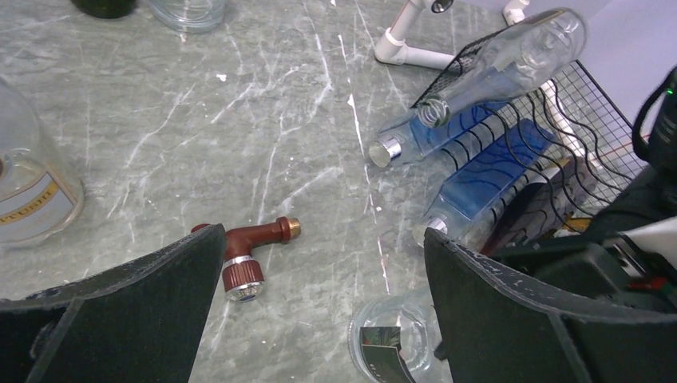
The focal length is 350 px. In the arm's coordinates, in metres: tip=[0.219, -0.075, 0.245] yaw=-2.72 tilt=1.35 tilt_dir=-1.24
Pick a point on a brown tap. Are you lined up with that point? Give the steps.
Brown tap: pixel (243, 273)
Where the gripper would land if it went straight down: (246, 300)
Offset right in the image: about -0.008 m
Offset up in the image: about 0.021 m
Image right, in the arm's axes = (cos(yaw), sin(yaw)) = (cos(-2.72), sin(-2.72)) = (-0.912, -0.409)
Image up, in the arm's axes = (-sin(yaw), cos(yaw)) = (0.409, -0.912)
Move = offset right * image right + offset up * image up = -0.008 * (-0.912, -0.409) + 0.021 * (0.409, -0.912) = (0.016, -0.016) m
New position = tip + move = (0.219, -0.075) + (0.016, -0.016) = (0.235, -0.091) m
Length of the move = sqrt(0.016^2 + (-0.016)^2) = 0.023 m
Lined up (within 0.02 m)? 0.023 >= 0.02, so no
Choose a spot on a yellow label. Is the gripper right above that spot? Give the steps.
Yellow label: pixel (45, 195)
Where the gripper would land if it went straight down: (246, 300)
Offset right in the image: about -0.163 m
Offset up in the image: about 0.055 m
Image right, in the arm's axes = (cos(yaw), sin(yaw)) = (cos(-2.72), sin(-2.72)) = (-0.912, -0.409)
Image up, in the arm's axes = (-sin(yaw), cos(yaw)) = (0.409, -0.912)
Move = offset right * image right + offset up * image up = -0.163 * (-0.912, -0.409) + 0.055 * (0.409, -0.912) = (0.171, 0.017) m
New position = tip + move = (0.219, -0.075) + (0.171, 0.017) = (0.390, -0.058) m
Length of the move = sqrt(0.171^2 + 0.017^2) = 0.172 m
Lined up (within 0.02 m)? 0.172 >= 0.02, so no
